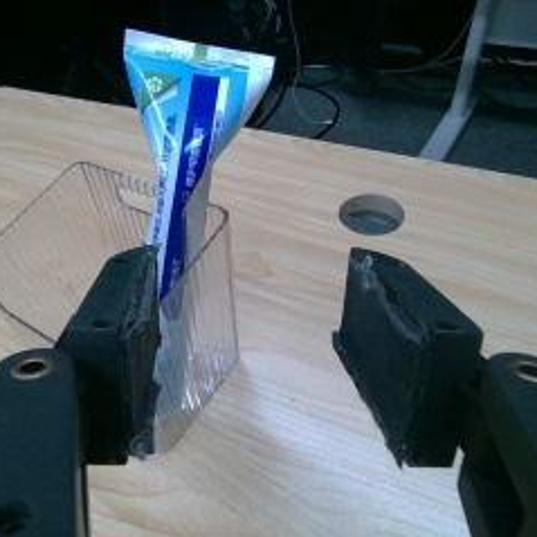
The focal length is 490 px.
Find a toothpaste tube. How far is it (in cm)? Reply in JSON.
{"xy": [198, 84], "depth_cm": 18.8}
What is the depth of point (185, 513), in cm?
25.1
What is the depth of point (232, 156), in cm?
46.8
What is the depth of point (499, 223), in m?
0.357
